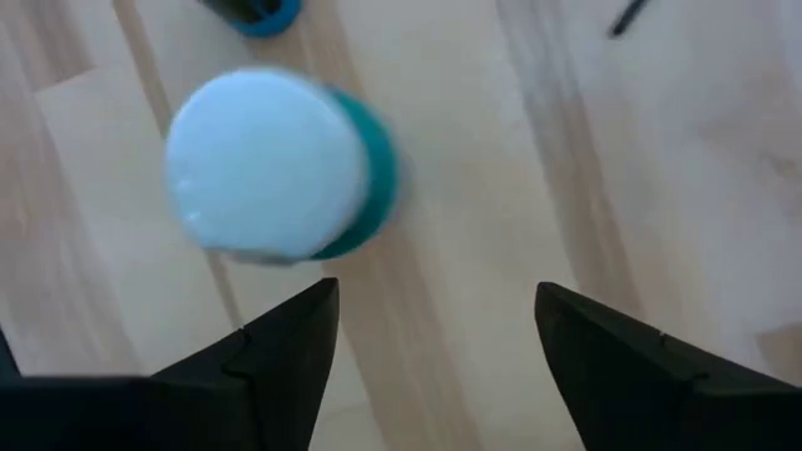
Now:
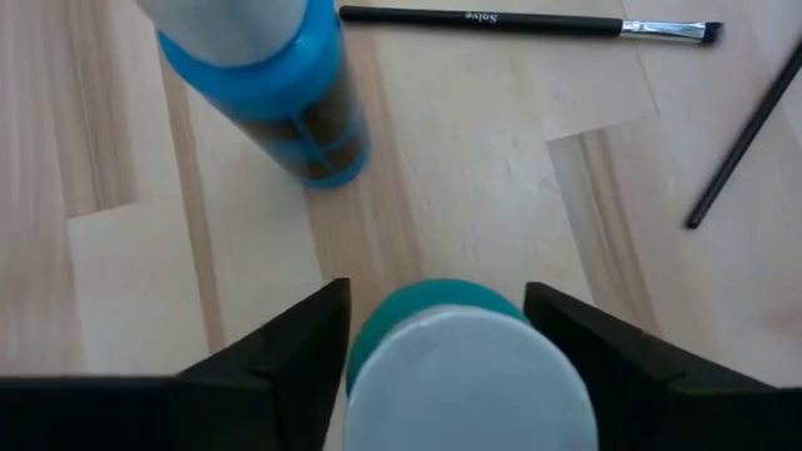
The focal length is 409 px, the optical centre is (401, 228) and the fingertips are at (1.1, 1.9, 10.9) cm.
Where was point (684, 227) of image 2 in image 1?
[611, 33]
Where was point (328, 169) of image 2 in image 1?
[258, 10]
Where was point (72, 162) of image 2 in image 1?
[21, 34]
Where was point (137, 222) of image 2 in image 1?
[97, 90]
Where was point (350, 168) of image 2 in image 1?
[281, 8]
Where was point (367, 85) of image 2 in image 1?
out of view
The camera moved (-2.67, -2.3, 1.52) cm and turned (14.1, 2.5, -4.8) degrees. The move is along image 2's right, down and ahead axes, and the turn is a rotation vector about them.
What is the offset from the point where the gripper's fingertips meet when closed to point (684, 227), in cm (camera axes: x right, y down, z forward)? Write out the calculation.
Same point in image 1: (611, 33)
Lens distortion: small
Without the rotation = (611, 33) rotated by (-14.1, -2.5, 4.8) degrees = (585, 163)
Disparity in x = 585 - 684 = -99 px
Pixels from centre = 585 - 401 = 184 px
Depth = (focal length * move right - pixels from centre * move ahead) / disparity = (409 * (-2.67) - 184 * 1.52) / (-99) = (-1092.03 - 279.68) / (-99) = -1371.71 / (-99) = 13.9 cm
Right of the camera ~ 9.8 cm
Down from the camera ~ 0.0 cm
From the fingertips = (right, down, depth) - fingertips = (9.8, 0.0, 13.9) - (1.1, 1.9, 10.9) = (8.7, -1.9, 3.0) cm
Would closing now pinch that exact spot? no
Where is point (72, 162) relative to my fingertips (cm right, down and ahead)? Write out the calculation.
Same point in image 1: (21, 34)
Lens distortion: small
Without the rotation = (21, 34) rotated by (-14.1, -2.5, 4.8) degrees = (36, 112)
Disparity in y = 112 - 162 = -50 px
Pixels from centre = 112 - 228 = -116 px
Depth = (focal length * move down - pixels from centre * move ahead) / disparity = (409 * (-2.3) - (-116) * 1.52) / (-50) = (-940.7 - (-176.32)) / (-50) = -764.38 / (-50) = 15.3 cm
Right of the camera ~ -12.5 cm
Down from the camera ~ -2.5 cm
From the fingertips = (right, down, depth) - fingertips = (-12.5, -2.5, 15.3) - (1.1, 1.9, 10.9) = (-13.6, -4.4, 4.4) cm
Would closing now pinch that exact spot? no
